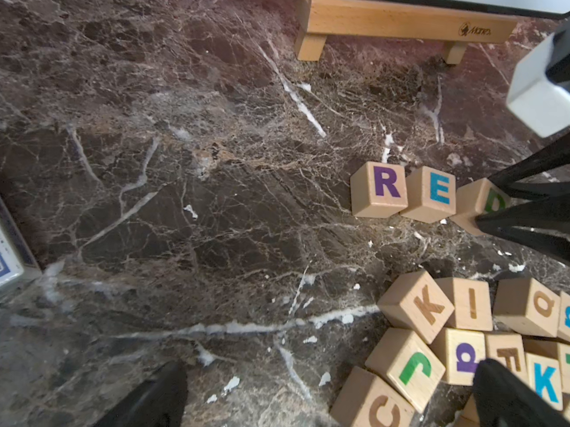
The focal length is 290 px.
* **estimated 3D distance, the surface at (302, 209) to the surface at (144, 43):** 0.151 metres
* **estimated 3D distance, the surface at (161, 21) to the surface at (504, 396):** 0.270 metres
* **estimated 3D distance, the surface at (456, 135) to the surface at (261, 151):** 0.182 metres
* **nearest to cam (the surface at (302, 209)|the surface at (504, 396)):** The surface at (504, 396)
* **the surface at (456, 135) distance from lens:** 0.253 metres
